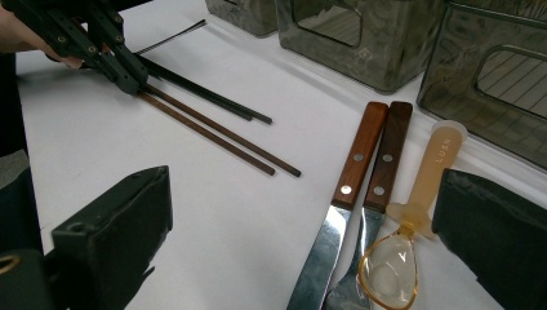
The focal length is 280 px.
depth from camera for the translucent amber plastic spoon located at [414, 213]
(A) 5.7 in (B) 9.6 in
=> A
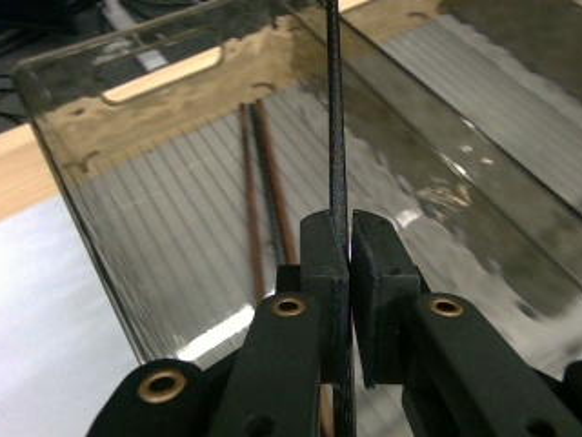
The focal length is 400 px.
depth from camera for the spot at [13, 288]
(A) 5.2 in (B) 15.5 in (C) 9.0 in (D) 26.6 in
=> C
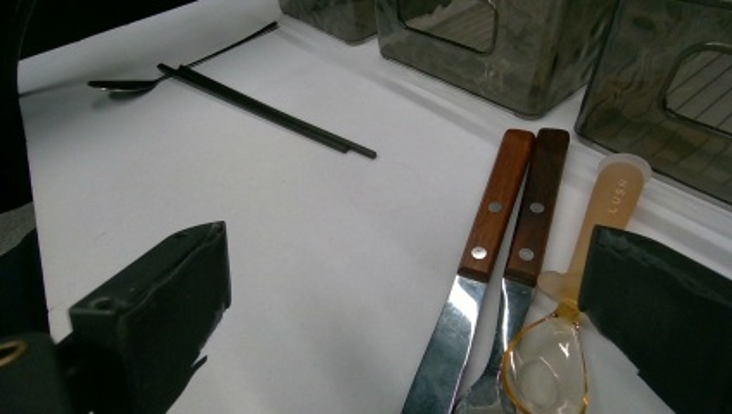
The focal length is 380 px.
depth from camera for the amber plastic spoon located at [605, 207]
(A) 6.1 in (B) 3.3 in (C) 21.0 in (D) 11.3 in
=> A
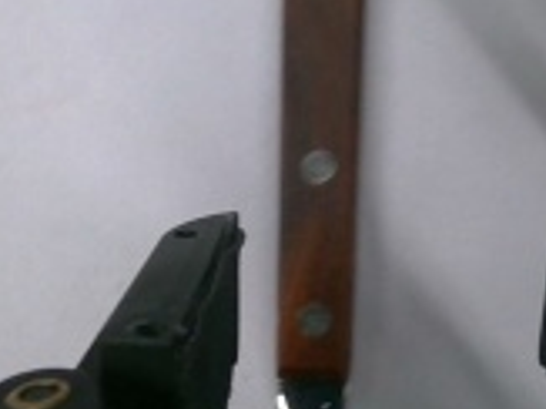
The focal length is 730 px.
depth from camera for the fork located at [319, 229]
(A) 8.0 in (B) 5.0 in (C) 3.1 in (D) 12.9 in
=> B
